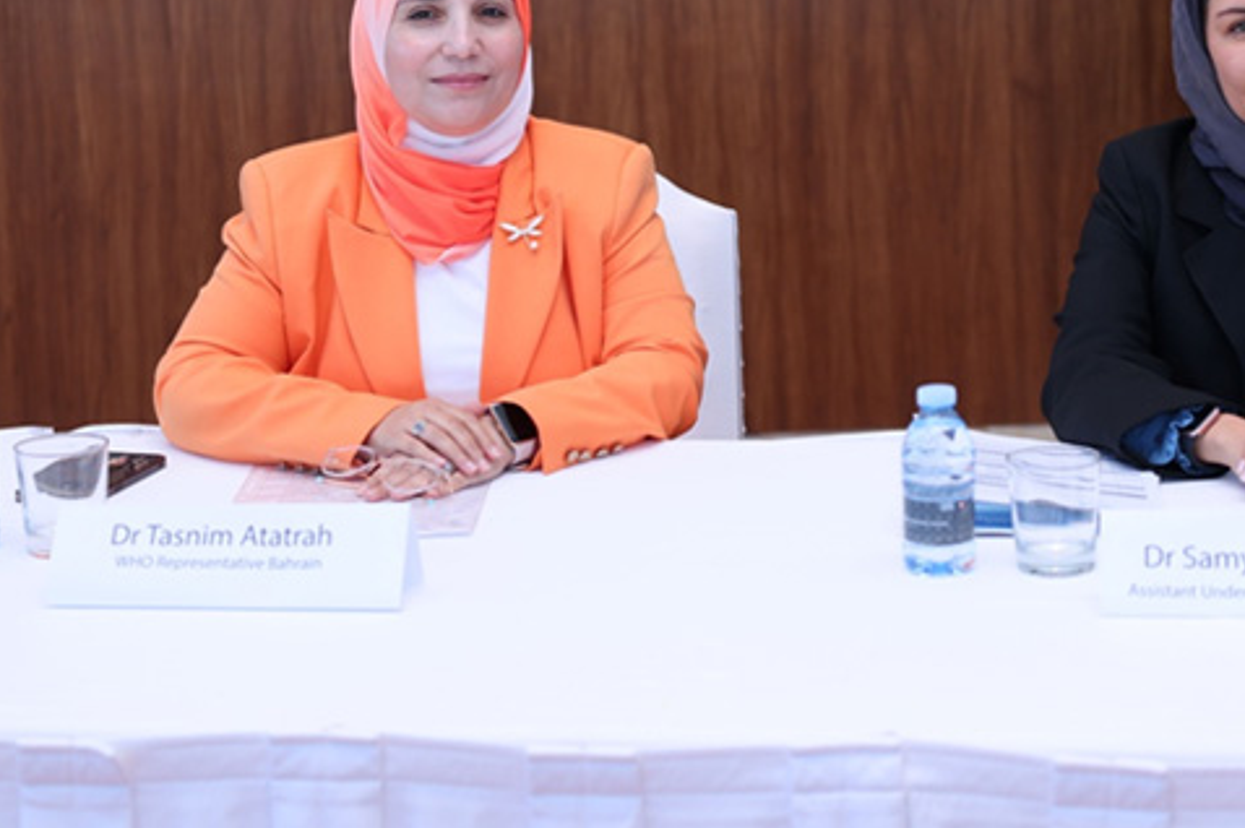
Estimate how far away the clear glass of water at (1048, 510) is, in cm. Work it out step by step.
Opposite edges: (1053, 444), (1057, 576)
Real size ≈ 11.3 cm
Apparent size = √((1057 − 1053)² + (576 − 444)²) = 132 px
Focal length ≈ 2020 px
Distance from the camera = focal length × real size / apparent size = 2020 × 11.3 / 132 = 172.9 cm
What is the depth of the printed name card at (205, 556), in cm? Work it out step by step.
Opposite edges: (48, 559), (411, 556)
Real size ≈ 30.0 cm
Apparent size = √((411 − 48)² + (559 − 556)²) = 363 px
Distance from the camera = focal length × real size / apparent size = 2020 × 30.0 / 363 = 166.9 cm
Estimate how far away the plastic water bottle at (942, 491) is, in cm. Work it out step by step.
Opposite edges: (938, 383), (937, 576)
Real size ≈ 16.5 cm
Apparent size = √((938 − 937)² + (576 − 383)²) = 193 px
Distance from the camera = focal length × real size / apparent size = 2020 × 16.5 / 193 = 172.7 cm
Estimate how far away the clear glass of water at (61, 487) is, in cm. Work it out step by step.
Opposite edges: (44, 435), (44, 557)
Real size ≈ 11.1 cm
Apparent size = 557 − 435 = 122 px
Distance from the camera = focal length × real size / apparent size = 2020 × 11.1 / 122 = 183.8 cm
